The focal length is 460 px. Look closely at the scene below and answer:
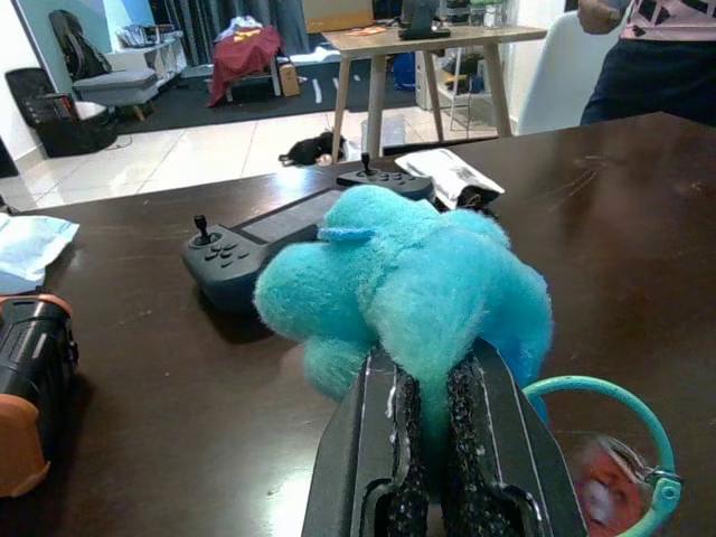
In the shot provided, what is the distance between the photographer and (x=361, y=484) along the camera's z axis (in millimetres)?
63

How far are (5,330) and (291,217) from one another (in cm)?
20.2

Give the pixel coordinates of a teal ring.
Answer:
(621, 430)

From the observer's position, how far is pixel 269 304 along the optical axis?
4.55 inches

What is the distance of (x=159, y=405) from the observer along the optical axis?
0.845 ft

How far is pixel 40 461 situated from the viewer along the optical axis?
0.212m

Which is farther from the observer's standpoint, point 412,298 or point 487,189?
point 487,189

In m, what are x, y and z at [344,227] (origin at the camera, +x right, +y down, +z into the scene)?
(-0.005, -0.010, 0.119)

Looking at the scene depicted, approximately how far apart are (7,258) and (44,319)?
0.560 feet

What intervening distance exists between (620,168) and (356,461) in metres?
0.550

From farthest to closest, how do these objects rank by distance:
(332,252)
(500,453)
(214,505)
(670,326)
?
1. (670,326)
2. (214,505)
3. (332,252)
4. (500,453)

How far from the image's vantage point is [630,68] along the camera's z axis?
0.887m

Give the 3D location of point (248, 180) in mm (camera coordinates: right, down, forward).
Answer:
(-134, -99, 532)

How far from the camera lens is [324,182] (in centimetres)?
51.1

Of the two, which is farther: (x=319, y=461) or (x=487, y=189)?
(x=487, y=189)

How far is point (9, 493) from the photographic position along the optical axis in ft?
0.685

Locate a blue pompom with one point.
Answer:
(408,281)

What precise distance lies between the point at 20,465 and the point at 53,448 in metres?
0.024

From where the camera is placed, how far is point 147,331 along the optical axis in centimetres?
31.6
